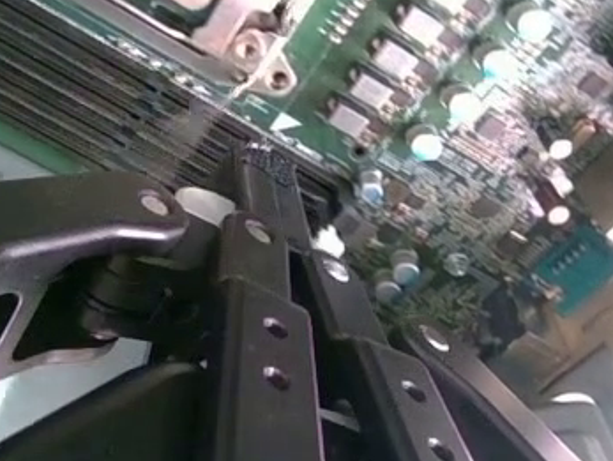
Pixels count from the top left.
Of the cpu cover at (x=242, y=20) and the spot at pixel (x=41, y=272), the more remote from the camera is the cpu cover at (x=242, y=20).
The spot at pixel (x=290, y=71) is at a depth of 195 mm.
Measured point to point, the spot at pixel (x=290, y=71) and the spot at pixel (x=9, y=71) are 80 mm apart.
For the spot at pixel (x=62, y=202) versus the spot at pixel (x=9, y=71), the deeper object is the spot at pixel (x=9, y=71).
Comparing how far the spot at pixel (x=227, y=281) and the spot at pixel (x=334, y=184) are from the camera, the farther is the spot at pixel (x=334, y=184).
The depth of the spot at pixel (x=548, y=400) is 219 mm.
